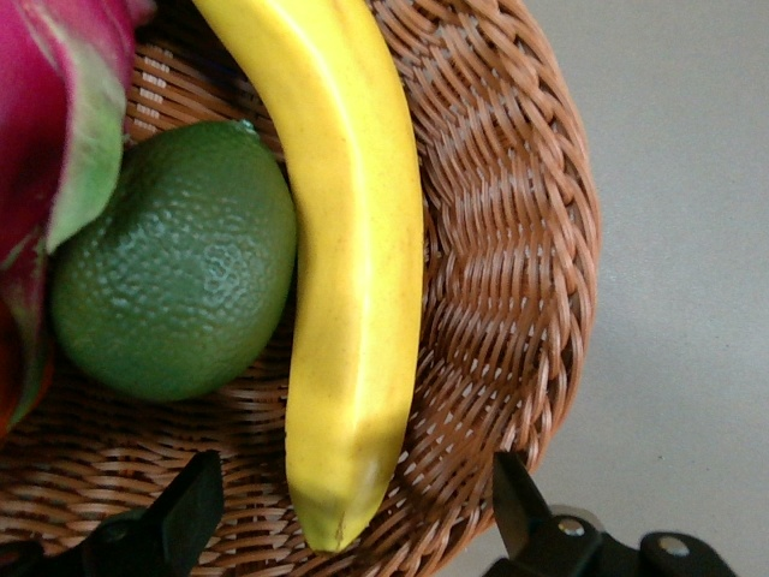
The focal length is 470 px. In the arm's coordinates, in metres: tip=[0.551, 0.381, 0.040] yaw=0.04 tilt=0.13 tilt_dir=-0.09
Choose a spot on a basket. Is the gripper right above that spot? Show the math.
Basket: pixel (511, 203)
Spot straight below the gripper: (356, 459)
Gap right in the image ≈ 0.050 m
Gap up in the image ≈ 0.088 m
Image right, in the arm's axes = (cos(yaw), sin(yaw)) = (cos(0.04), sin(0.04)) = (0.999, 0.040)
Image up, in the arm's axes = (-sin(yaw), cos(yaw)) = (-0.040, 0.999)
Move = gap right * image right + gap up * image up = 0.050 * (0.999, 0.040) + 0.088 * (-0.040, 0.999) = (0.046, 0.090) m
Target = tip + move = (0.551, 0.381) + (0.046, 0.090) = (0.597, 0.471) m
Distance to move = sqrt(0.046^2 + 0.090^2) = 0.101 m
Lined up (within 0.02 m)? 0.101 >= 0.02, so no
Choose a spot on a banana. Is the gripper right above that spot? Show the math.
Banana: pixel (316, 60)
Spot straight below the gripper: (356, 459)
Gap right in the image ≈ -0.010 m
Gap up in the image ≈ 0.125 m
Image right, in the arm's axes = (cos(yaw), sin(yaw)) = (cos(0.04), sin(0.04)) = (0.999, 0.040)
Image up, in the arm's axes = (-sin(yaw), cos(yaw)) = (-0.040, 0.999)
Move = gap right * image right + gap up * image up = -0.010 * (0.999, 0.040) + 0.125 * (-0.040, 0.999) = (-0.015, 0.124) m
Target = tip + move = (0.551, 0.381) + (-0.015, 0.124) = (0.536, 0.505) m
Distance to move = sqrt((-0.015)^2 + 0.124^2) = 0.125 m
Lined up (within 0.02 m)? 0.125 >= 0.02, so no
